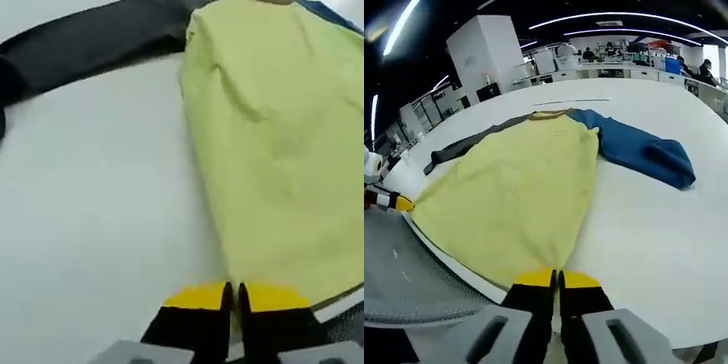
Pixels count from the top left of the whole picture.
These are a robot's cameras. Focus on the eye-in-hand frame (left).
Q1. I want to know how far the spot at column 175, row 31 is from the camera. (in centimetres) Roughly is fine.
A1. around 23 cm

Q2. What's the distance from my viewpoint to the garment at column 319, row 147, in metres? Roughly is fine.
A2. around 0.19 m

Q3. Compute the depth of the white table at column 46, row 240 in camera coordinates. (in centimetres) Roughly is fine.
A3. around 14 cm

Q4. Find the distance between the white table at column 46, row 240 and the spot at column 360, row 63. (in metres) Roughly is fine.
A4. around 0.39 m

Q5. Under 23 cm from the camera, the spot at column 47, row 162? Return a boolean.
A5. true

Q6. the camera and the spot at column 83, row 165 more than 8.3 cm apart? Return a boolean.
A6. true

